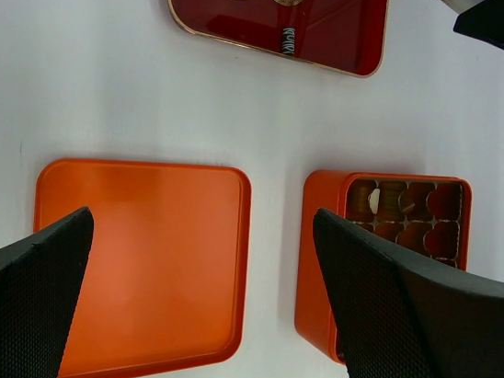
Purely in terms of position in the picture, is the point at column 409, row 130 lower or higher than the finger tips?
The point at column 409, row 130 is higher in the picture.
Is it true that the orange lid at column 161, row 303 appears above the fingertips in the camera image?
No.
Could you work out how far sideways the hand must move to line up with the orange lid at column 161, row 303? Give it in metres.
Close to 0.040 m to the left.
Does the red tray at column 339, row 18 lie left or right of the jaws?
Pretty sure it's right.
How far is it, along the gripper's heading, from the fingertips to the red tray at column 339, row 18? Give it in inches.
Roughly 11.4 in ahead of the tips.
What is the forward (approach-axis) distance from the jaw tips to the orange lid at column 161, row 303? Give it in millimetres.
Around 35 mm to go.
